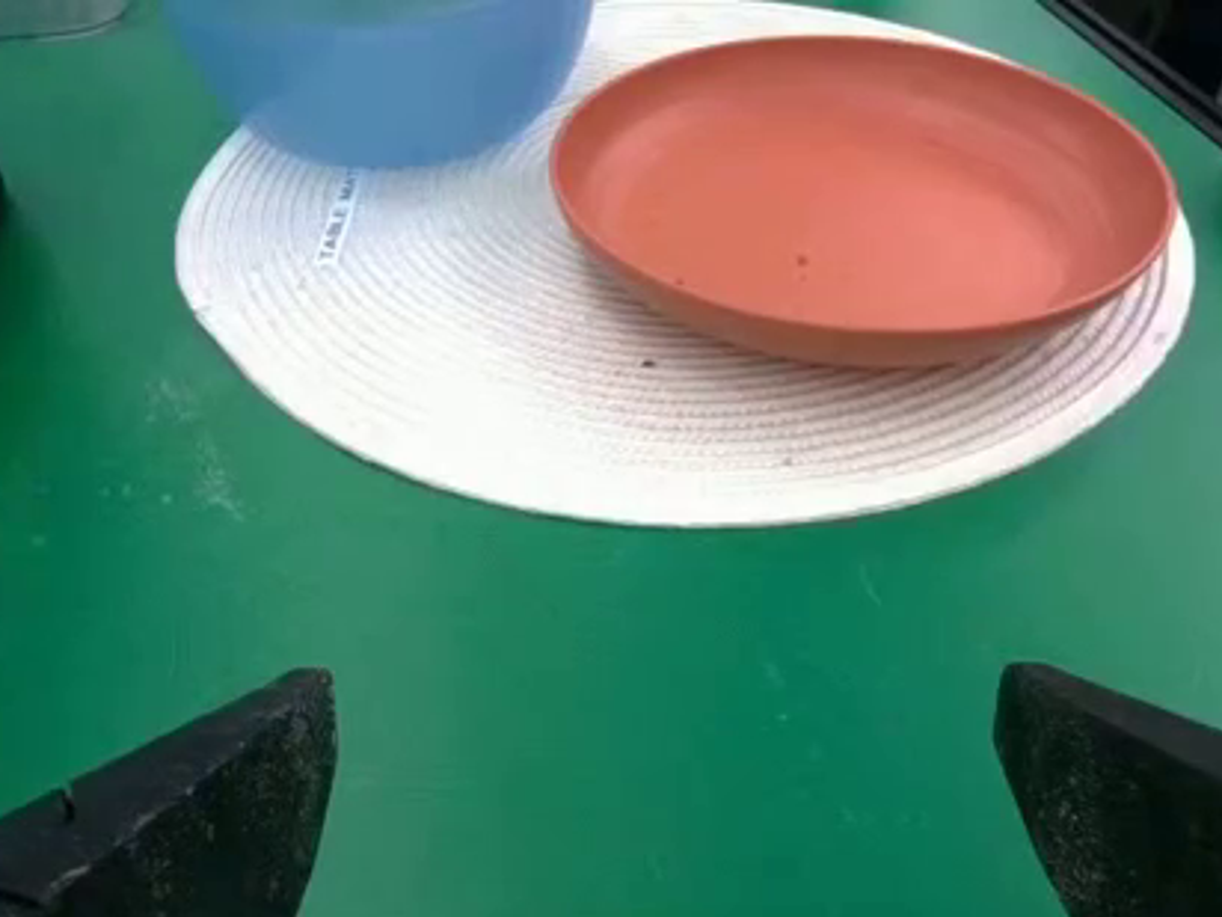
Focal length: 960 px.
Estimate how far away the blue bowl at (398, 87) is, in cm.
37.0
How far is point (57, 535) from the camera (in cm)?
27.1
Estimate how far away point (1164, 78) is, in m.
0.44
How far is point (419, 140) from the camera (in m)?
0.36
